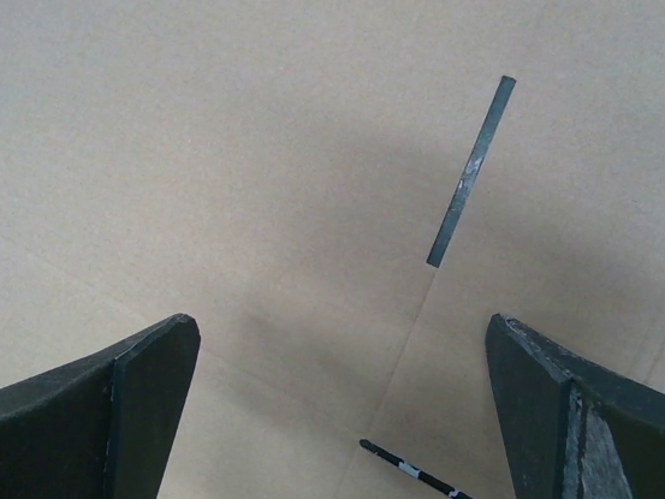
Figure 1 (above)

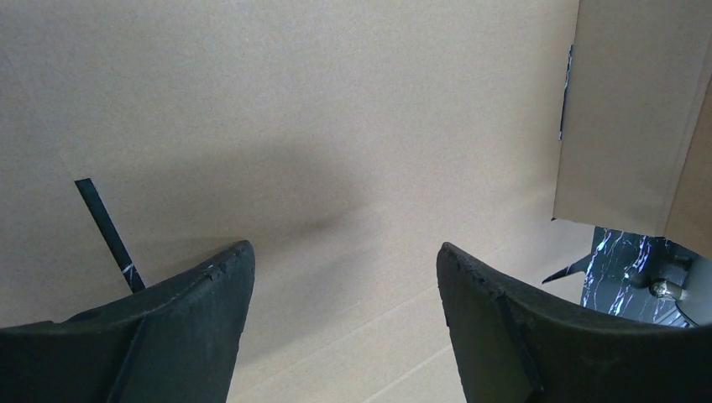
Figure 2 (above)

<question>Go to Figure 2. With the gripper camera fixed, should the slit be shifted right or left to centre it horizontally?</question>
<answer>Right</answer>
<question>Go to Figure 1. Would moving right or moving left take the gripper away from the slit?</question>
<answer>Left</answer>
